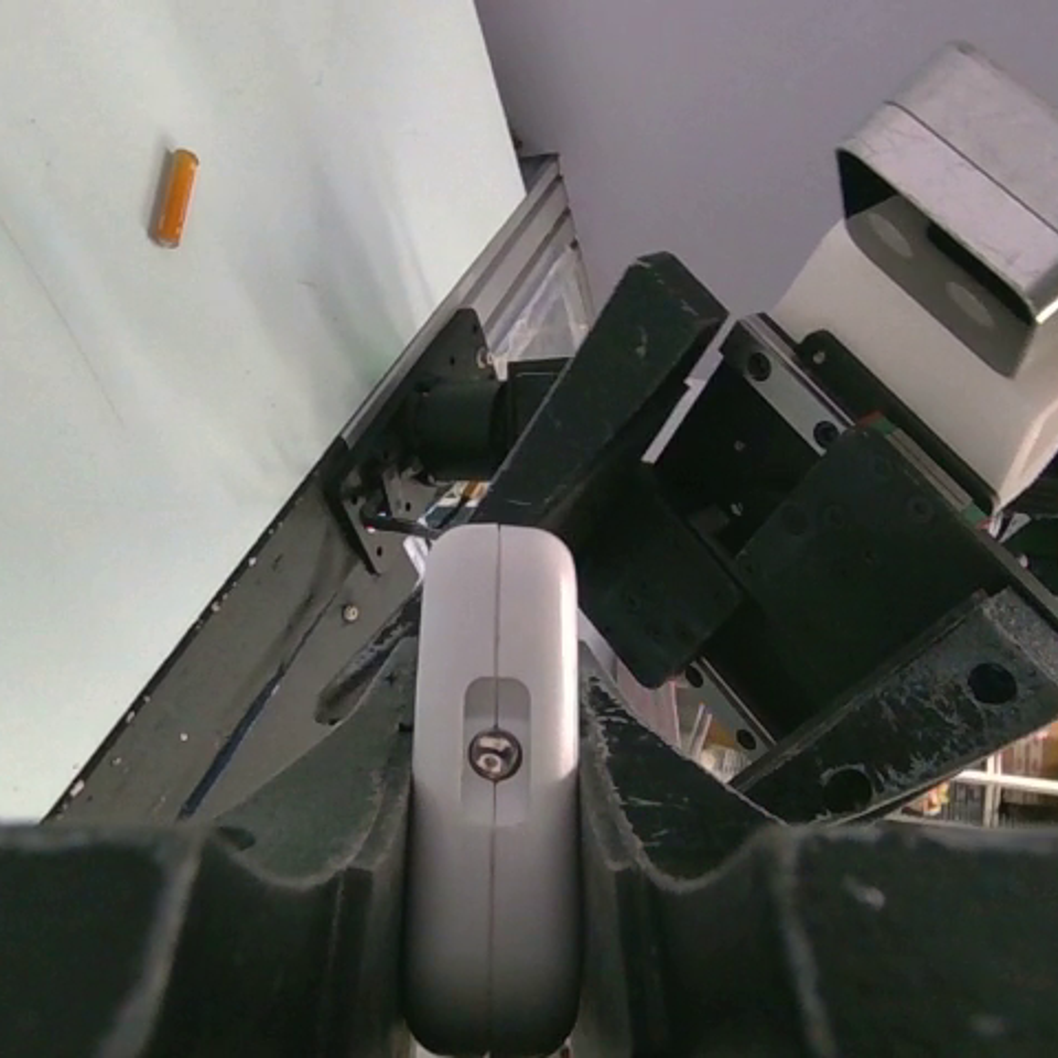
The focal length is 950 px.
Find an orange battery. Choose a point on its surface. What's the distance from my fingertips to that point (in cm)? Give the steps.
Where the fingertips would meet: at (501, 652), depth ~ 14.9 cm
Orange battery: at (184, 164), depth ~ 41.5 cm
Forward = object depth - fingertip depth = 41.5 - 14.9 = 26.6 cm
Right of the fingertips ~ -14.3 cm
Down from the fingertips ~ -18.0 cm
Total distance = sqrt(forward**2 + right**2 + down**2) = sqrt(26.6**2 + (-14.3)**2 + (-18.0)**2) = 35.2 cm
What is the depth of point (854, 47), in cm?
64.8
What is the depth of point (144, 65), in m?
0.403
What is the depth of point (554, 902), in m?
0.085
